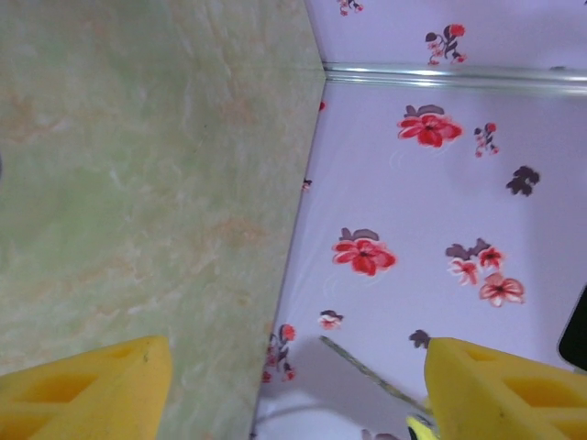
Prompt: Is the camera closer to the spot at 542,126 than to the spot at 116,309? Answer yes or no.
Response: no

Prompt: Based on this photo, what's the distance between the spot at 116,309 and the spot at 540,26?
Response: 69.0cm

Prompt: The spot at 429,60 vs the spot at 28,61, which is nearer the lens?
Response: the spot at 28,61

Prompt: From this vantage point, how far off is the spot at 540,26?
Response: 55.0cm

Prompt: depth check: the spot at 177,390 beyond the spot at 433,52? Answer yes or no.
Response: no

